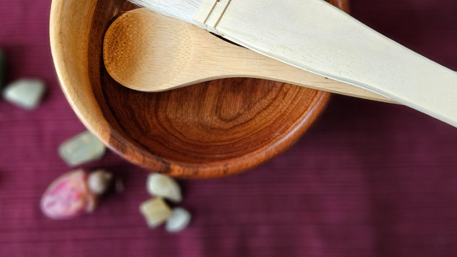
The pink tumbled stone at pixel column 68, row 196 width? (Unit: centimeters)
~2.0 centimeters
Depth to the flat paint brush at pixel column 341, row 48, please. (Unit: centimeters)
~24.2 centimeters
